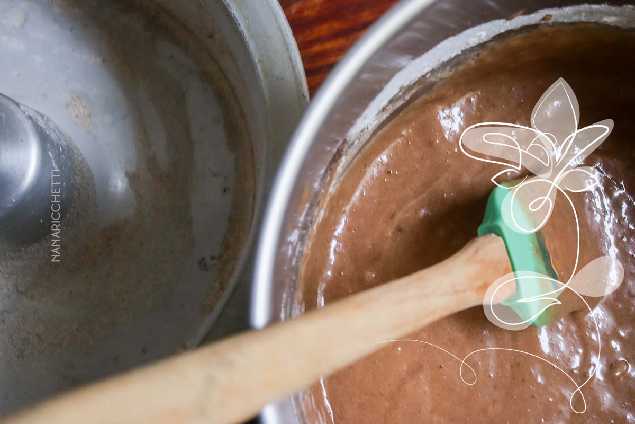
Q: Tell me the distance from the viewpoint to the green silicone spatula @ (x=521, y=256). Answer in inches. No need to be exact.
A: 9 in.
